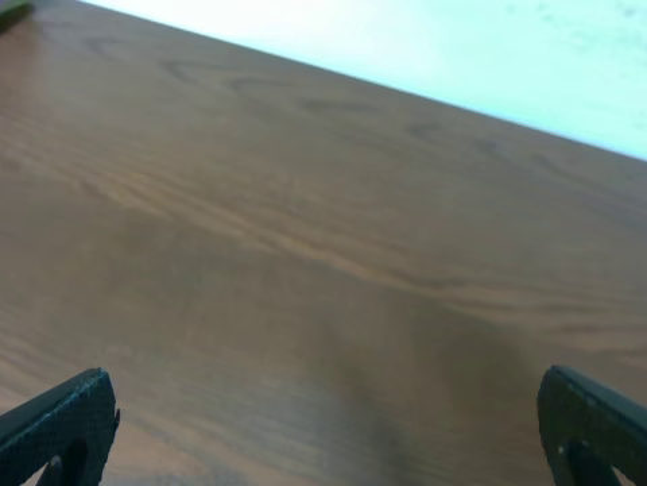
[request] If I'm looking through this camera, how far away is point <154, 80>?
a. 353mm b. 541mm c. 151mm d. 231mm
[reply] b
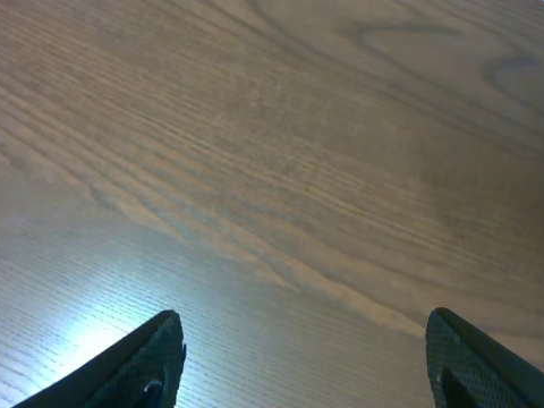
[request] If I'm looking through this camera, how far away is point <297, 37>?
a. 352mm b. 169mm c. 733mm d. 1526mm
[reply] a
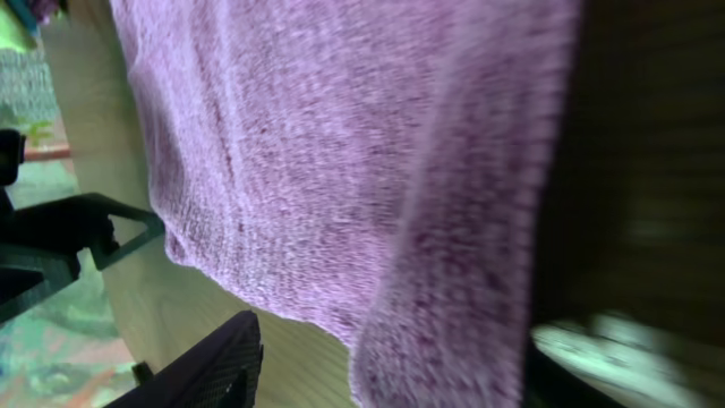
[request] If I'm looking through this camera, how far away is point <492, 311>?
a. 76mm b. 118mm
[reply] a
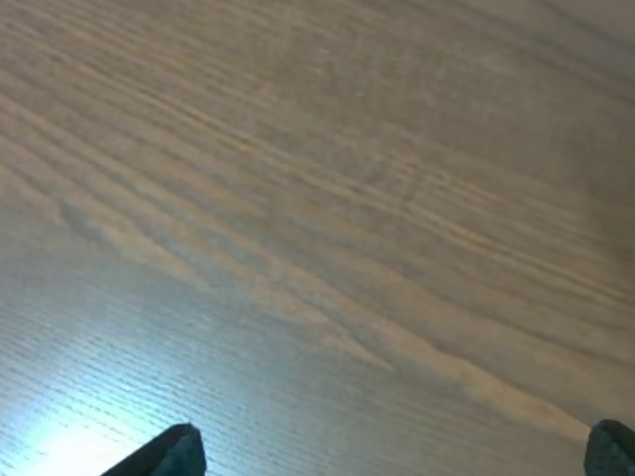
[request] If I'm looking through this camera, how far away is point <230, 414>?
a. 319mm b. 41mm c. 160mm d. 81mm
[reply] a
